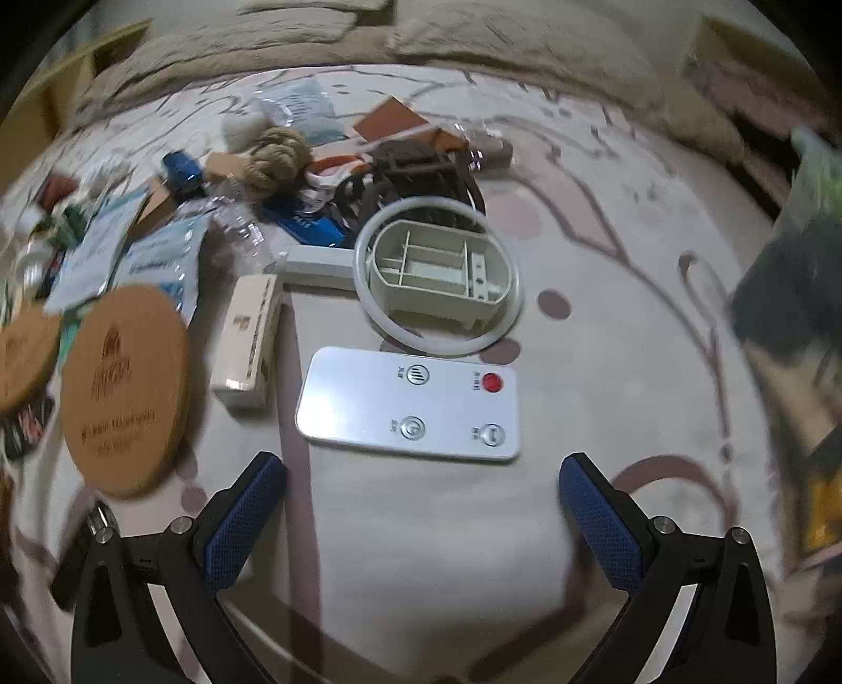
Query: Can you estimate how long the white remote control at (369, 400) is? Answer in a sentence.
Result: At its longest, the white remote control at (369, 400) measures roughly 8.5cm.
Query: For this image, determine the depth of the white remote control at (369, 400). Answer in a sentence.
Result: The white remote control at (369, 400) has a depth from the camera of 12.2cm.
